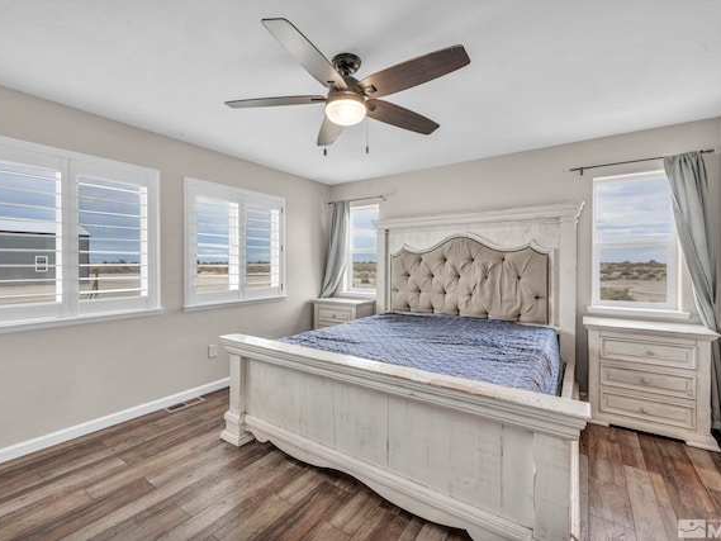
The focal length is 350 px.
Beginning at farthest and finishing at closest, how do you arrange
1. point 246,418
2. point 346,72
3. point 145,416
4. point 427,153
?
point 427,153
point 145,416
point 246,418
point 346,72

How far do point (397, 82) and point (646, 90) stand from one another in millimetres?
1802

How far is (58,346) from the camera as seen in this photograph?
238 centimetres

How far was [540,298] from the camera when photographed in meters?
3.21

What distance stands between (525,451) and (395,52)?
1961 mm

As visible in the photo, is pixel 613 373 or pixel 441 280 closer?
pixel 613 373

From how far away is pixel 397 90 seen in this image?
5.57 ft

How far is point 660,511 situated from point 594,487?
0.91ft

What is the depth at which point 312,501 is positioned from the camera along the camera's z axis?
1.83 meters

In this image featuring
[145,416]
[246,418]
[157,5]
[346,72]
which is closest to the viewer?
[157,5]

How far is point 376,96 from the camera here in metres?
1.78

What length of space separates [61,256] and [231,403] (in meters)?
1.57

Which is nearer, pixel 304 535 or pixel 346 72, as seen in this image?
pixel 304 535

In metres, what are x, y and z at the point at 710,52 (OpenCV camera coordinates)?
(1.83, -1.14, 1.89)

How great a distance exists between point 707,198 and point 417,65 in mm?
2665

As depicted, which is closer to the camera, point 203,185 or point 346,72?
point 346,72

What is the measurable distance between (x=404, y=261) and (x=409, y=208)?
0.67 m

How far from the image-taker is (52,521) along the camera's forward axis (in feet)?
5.43

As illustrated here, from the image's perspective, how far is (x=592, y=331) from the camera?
2826 millimetres

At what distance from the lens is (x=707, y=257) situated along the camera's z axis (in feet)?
8.76

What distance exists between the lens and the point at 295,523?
167 centimetres

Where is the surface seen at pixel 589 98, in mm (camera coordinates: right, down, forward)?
(1528, -1151, 2388)

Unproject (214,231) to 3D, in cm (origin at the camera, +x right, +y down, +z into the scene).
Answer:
(-143, -38, 337)
